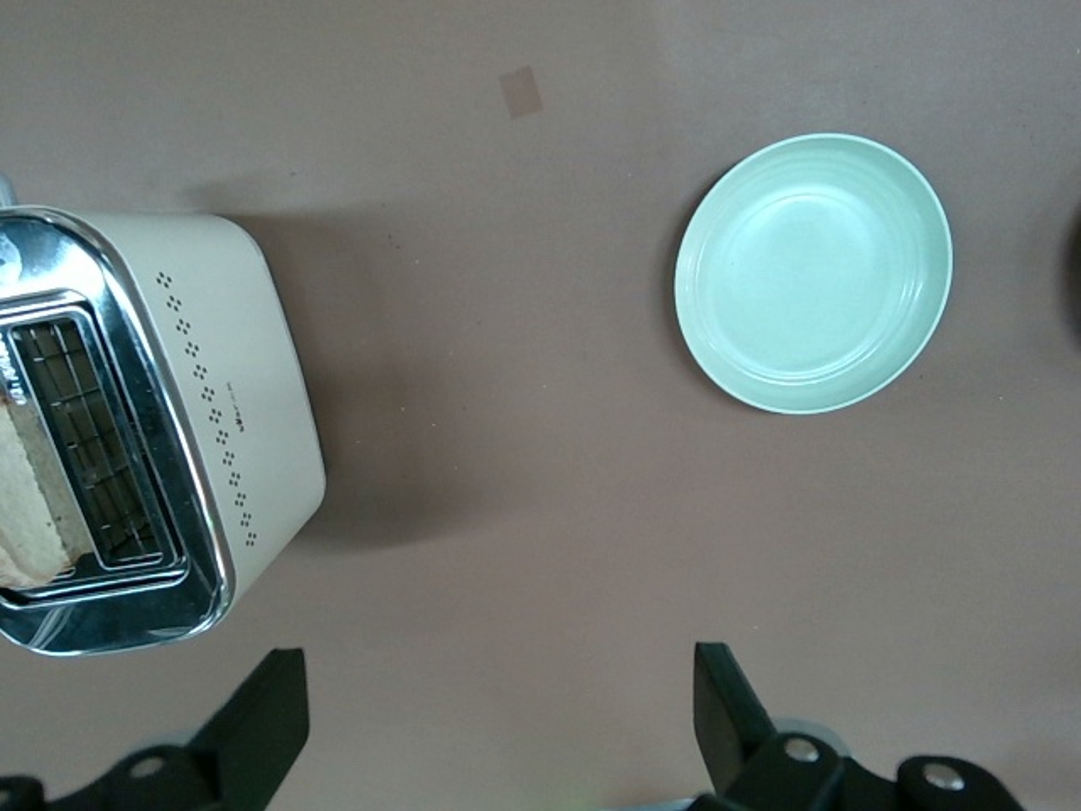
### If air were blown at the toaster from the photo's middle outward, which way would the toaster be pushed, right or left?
left

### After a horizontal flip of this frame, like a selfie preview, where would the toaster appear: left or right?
right

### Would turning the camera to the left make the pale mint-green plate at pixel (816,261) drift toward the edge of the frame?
yes

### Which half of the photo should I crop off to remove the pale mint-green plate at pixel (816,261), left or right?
right

